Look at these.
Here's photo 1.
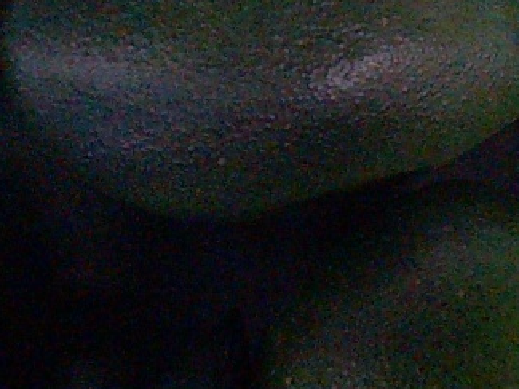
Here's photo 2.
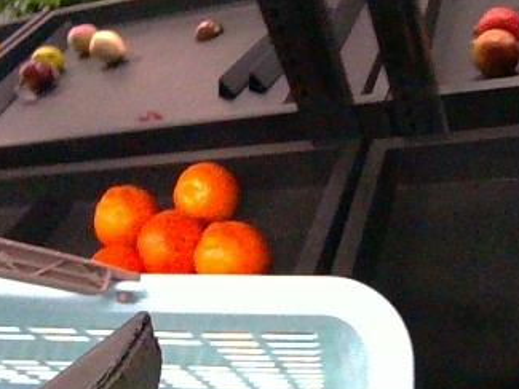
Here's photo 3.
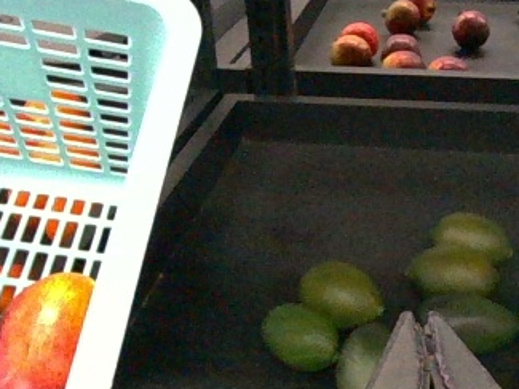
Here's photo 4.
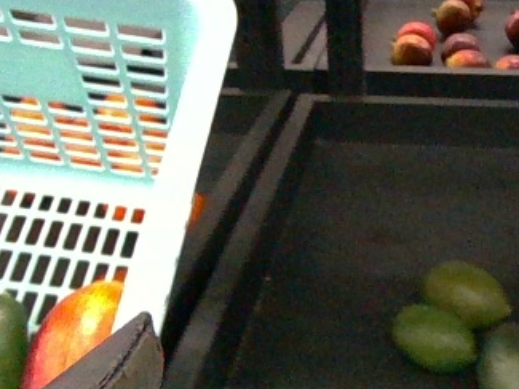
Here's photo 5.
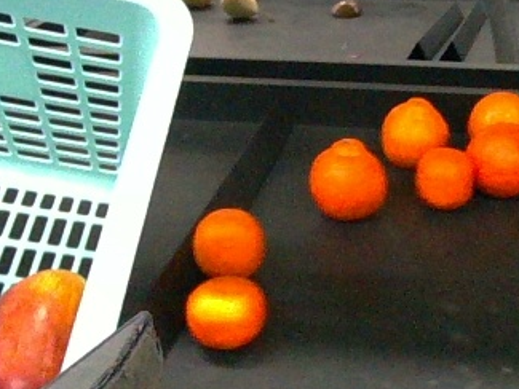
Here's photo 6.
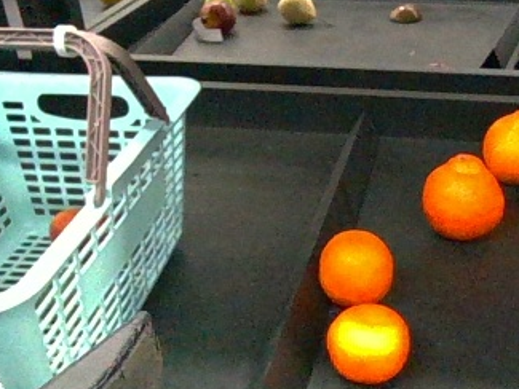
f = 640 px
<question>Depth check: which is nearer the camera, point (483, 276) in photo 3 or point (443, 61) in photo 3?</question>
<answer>I'd say point (483, 276) in photo 3.</answer>
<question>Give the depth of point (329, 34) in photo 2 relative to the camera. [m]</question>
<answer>It's about 0.864 m away.</answer>
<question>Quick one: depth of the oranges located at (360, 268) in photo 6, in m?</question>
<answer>Approximately 0.637 m.</answer>
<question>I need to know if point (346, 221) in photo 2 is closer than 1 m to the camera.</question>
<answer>yes</answer>
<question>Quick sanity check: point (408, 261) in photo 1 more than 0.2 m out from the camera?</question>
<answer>no</answer>
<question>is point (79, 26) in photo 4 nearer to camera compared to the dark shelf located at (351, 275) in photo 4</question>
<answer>yes</answer>
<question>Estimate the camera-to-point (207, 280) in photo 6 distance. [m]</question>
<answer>It's 0.716 m away.</answer>
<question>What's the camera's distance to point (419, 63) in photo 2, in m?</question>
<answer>Around 0.805 m.</answer>
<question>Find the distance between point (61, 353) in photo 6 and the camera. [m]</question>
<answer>Its depth is about 0.464 m.</answer>
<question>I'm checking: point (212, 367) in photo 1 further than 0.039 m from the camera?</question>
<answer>yes</answer>
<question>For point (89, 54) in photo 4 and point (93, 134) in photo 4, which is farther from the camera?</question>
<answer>Point (93, 134) in photo 4, it's more distant.</answer>
